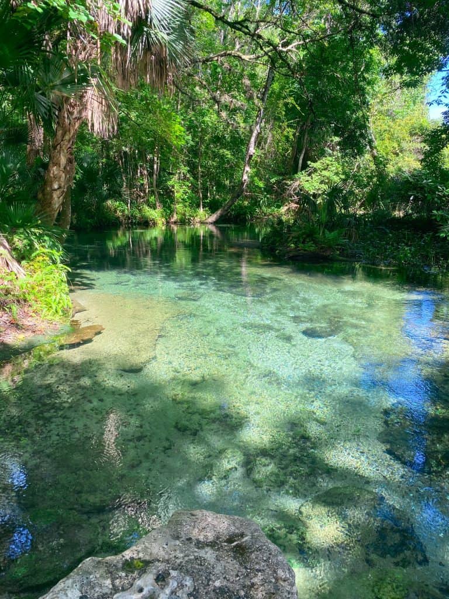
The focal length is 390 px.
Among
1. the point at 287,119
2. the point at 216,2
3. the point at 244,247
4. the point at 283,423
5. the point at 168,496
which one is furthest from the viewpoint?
the point at 287,119

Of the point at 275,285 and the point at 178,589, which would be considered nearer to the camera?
the point at 178,589

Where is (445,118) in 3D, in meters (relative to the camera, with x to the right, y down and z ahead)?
(7.17, -5.88, 12.66)

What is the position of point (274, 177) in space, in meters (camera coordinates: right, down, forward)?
(2.77, -6.75, 21.56)

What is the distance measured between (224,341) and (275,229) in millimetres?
8129

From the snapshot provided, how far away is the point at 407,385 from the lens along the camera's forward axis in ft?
10.8

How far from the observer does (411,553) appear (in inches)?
66.1

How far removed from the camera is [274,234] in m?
11.8

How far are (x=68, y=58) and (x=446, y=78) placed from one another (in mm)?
11442

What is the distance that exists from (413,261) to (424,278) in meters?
1.59

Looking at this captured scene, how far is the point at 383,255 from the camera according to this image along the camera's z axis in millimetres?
9969

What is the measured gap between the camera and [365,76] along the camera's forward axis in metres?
18.6

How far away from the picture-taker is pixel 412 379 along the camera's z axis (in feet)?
11.2

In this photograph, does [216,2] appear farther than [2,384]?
Yes

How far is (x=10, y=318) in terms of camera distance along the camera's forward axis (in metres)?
4.08

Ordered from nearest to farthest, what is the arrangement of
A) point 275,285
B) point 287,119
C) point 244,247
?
1. point 275,285
2. point 244,247
3. point 287,119

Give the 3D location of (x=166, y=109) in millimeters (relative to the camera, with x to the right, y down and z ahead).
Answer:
(-1641, -5368, 10984)

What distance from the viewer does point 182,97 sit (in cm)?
1831

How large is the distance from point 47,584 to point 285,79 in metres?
22.4

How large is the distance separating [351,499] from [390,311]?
394cm

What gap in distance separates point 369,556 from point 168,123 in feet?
35.7

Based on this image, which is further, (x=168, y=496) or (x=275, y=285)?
(x=275, y=285)

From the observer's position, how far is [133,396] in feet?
9.75
